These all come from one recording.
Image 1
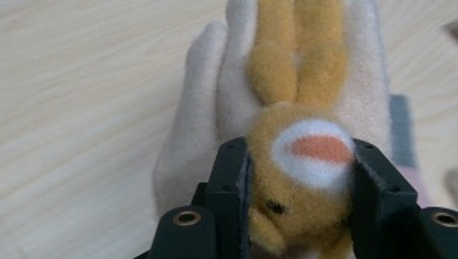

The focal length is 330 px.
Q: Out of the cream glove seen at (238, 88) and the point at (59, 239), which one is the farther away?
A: The point at (59, 239).
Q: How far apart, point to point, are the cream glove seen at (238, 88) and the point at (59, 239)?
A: 138 mm.
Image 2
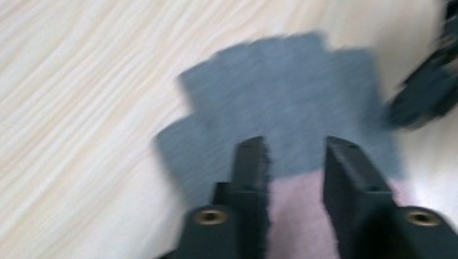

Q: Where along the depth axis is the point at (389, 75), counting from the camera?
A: 219 mm.
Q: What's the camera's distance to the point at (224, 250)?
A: 60 mm.
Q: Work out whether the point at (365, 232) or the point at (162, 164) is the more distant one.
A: The point at (162, 164).
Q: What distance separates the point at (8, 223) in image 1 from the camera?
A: 186 mm.
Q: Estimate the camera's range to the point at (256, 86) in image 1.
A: 104 mm.
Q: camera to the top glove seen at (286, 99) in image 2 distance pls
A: 200 mm.
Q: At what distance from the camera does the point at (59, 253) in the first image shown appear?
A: 179 mm.
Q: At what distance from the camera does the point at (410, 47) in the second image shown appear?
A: 234 mm.
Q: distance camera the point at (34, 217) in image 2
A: 174 mm.
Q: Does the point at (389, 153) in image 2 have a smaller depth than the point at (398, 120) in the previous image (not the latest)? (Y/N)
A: Y.
